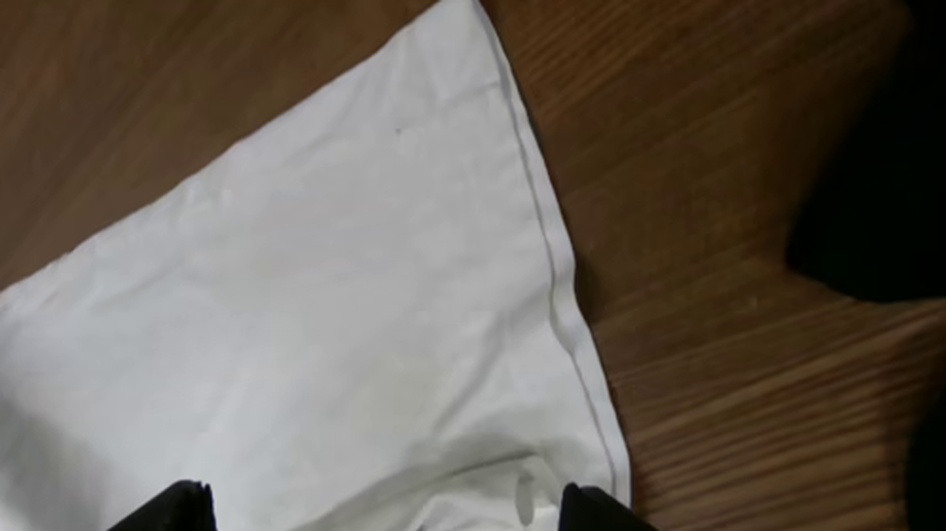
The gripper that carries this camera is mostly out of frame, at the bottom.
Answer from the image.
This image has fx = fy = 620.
What advance is still needed to bring the fingertips level with the white cloth near (306, 344)? Roughly is fine.
Answer: 0.20 m ahead.
Does the white cloth near (306, 344) lie left or right of the jaws?
Answer: Left.
